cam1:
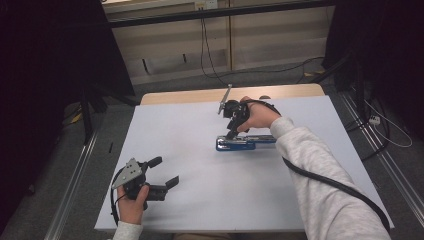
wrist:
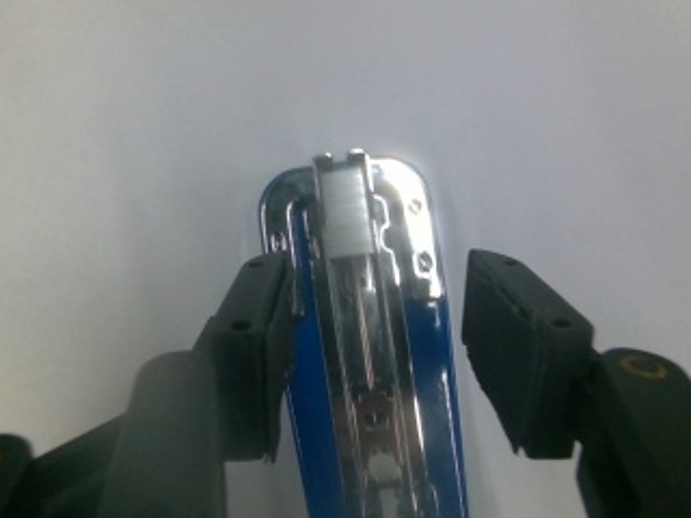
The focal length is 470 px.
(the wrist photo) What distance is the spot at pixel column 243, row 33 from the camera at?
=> approximately 16.7 cm
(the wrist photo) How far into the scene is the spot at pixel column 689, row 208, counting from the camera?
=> approximately 16.0 cm
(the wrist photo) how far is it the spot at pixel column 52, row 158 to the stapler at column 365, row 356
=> approximately 13.2 cm
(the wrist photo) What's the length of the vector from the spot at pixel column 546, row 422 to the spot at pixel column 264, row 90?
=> approximately 13.8 cm
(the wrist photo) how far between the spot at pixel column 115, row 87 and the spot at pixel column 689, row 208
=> approximately 20.4 cm
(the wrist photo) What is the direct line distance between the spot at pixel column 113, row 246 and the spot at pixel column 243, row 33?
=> approximately 8.9 cm
